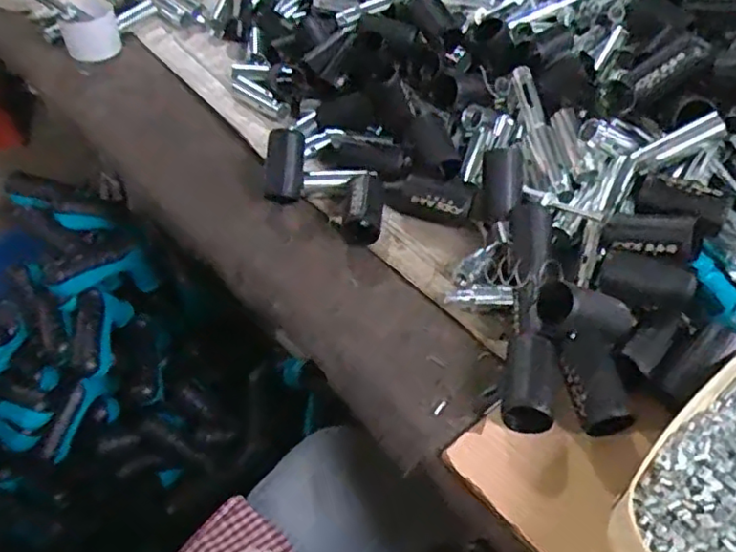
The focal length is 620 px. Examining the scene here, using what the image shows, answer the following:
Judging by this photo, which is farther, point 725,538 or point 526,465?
point 526,465

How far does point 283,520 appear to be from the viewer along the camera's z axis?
0.519 metres

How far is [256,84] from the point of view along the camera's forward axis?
0.692m

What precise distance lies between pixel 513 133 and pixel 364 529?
392 mm

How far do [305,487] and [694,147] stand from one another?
1.394 ft

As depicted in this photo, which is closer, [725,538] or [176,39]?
[725,538]

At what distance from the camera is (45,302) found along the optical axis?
0.738 metres

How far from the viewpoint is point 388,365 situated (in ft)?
1.515

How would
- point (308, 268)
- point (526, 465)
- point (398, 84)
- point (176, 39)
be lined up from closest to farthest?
point (526, 465), point (308, 268), point (398, 84), point (176, 39)

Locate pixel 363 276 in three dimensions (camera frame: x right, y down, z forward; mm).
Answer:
(-4, 0, 515)

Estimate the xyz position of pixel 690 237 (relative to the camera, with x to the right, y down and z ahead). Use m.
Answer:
(0.226, -0.027, 0.443)

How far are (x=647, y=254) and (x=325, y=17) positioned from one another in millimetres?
448

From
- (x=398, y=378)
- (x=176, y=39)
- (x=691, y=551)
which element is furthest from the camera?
(x=176, y=39)

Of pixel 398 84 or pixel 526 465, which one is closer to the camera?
pixel 526 465

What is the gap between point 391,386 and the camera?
449 millimetres

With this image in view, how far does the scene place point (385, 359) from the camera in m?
0.465

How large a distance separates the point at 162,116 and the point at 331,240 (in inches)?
9.70

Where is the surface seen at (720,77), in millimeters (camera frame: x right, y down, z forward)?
(305, -172, 550)

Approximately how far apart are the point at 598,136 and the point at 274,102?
1.058 feet

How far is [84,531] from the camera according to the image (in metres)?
0.660

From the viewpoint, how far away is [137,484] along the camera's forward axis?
0.707 meters

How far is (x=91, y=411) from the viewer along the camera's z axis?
74.7 cm

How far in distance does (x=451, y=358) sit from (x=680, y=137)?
0.266 metres
